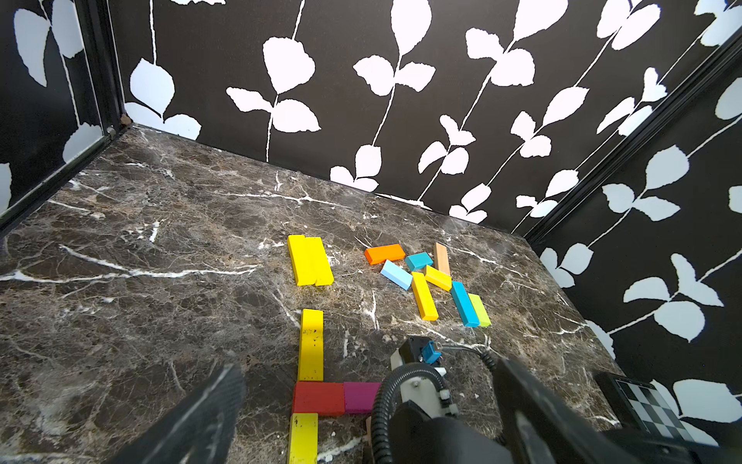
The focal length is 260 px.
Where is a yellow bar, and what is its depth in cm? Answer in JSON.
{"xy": [313, 340], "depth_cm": 34.9}
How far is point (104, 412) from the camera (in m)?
0.240
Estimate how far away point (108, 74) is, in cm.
46.9
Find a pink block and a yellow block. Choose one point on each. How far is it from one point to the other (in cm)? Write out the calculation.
Pink block: at (359, 390), depth ≈ 32.9 cm
Yellow block: at (426, 306), depth ≈ 47.5 cm
Difference in the image plane ≈ 13.2 cm
Depth difference = 47.5 - 32.9 = 14.6 cm
Distance = √(difference in the image plane² + depth difference²) = √(13.2² + 14.6²) = 19.7 cm
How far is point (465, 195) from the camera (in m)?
0.791
